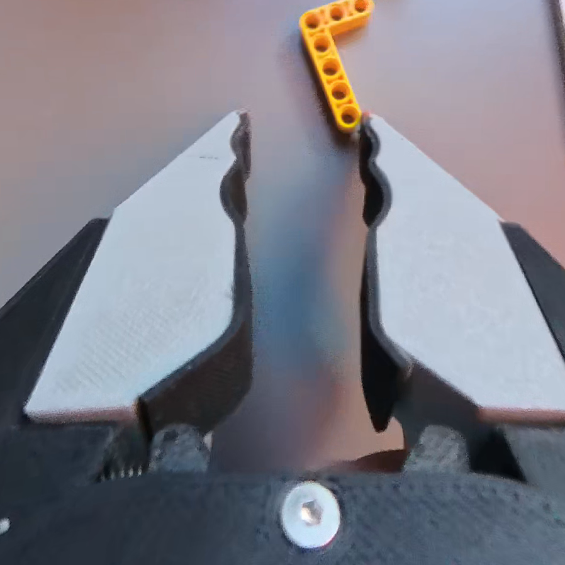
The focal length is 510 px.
(1) Please compute the straight-line distance between the surface at (491, 342) and the surface at (528, 355). (in cm)
Solution: They're about 0.5 centimeters apart.
(2) From where this photo was taken, how far away is the surface at (528, 355)? (in cm)
Solution: The camera is 7.3 centimeters from the surface at (528, 355).
(3) Let me know the depth of the surface at (435, 67). (in cm)
Solution: Roughly 14.7 centimeters from the viewpoint.
(4) Is the surface at (237, 182) less than 7 centimeters from the camera? Reply YES or NO.
Solution: NO
